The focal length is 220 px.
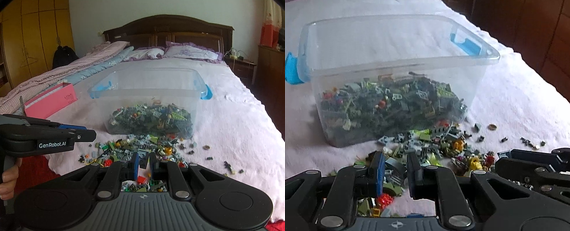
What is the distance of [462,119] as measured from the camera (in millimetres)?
386

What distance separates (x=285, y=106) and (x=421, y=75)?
0.264 metres

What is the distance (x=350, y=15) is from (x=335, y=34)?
59.7 cm

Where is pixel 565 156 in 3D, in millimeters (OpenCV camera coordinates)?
(122, 36, 160)

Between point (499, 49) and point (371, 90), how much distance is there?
0.604 meters

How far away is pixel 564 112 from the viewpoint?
1.529 ft

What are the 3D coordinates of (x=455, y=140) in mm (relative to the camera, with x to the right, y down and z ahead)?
(44, 40, 338)

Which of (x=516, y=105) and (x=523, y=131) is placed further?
(x=516, y=105)

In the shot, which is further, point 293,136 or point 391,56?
point 391,56

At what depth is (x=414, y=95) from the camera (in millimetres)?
296

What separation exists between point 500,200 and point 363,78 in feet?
0.680

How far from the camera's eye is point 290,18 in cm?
77.5

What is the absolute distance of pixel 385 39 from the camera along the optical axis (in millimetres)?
389

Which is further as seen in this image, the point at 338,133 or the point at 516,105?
the point at 516,105

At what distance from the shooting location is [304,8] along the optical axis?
2.939ft

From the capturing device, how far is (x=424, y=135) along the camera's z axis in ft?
1.109

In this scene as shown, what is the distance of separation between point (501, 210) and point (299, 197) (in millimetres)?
72

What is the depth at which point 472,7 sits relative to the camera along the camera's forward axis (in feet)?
5.958

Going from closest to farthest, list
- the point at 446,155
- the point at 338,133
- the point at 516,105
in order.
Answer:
1. the point at 338,133
2. the point at 446,155
3. the point at 516,105

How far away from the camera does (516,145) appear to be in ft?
1.197

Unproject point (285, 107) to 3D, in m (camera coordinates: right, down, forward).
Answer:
(-0.259, -0.013, 0.339)

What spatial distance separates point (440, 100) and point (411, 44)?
15.5 cm

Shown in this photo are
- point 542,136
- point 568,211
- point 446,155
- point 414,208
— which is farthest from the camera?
point 542,136
